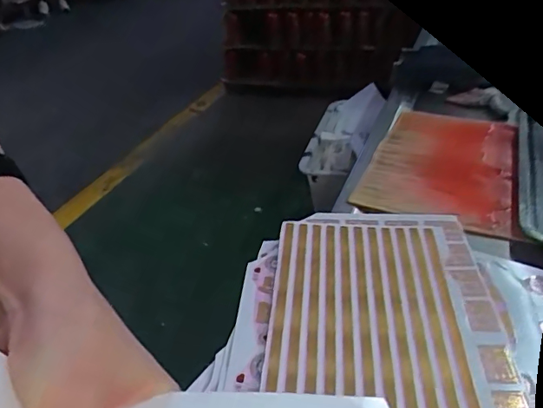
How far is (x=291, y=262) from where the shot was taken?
0.522 meters

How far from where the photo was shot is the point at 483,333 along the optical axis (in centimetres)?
43.7

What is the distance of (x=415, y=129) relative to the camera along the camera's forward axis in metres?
0.800

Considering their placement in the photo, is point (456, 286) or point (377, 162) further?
point (377, 162)

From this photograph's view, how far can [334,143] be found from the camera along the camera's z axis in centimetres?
179.9

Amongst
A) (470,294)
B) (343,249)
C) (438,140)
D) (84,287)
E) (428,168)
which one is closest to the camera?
(84,287)

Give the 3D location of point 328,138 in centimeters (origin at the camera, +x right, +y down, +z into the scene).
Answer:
(20.0, -23.0, 178.4)

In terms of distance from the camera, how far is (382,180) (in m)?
0.684

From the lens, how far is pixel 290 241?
0.548m

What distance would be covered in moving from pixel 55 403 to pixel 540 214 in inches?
22.13

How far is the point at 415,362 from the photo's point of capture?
0.400m

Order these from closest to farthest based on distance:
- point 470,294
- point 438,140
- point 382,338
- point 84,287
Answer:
point 84,287
point 382,338
point 470,294
point 438,140

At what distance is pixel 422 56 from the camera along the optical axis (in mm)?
1039

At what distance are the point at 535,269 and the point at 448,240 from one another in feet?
0.291

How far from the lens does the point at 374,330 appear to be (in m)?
0.431

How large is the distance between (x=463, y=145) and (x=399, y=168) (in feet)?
0.419

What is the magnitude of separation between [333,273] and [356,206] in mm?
149

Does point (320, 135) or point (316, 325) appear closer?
point (316, 325)

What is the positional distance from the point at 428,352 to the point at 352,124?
180.6 cm

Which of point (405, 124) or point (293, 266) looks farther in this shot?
point (405, 124)

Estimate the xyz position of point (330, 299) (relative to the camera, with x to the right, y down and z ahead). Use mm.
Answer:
(54, 88, 470)

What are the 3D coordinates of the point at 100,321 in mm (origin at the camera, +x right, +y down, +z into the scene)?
(-81, 55, 239)

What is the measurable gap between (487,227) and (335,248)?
193 millimetres
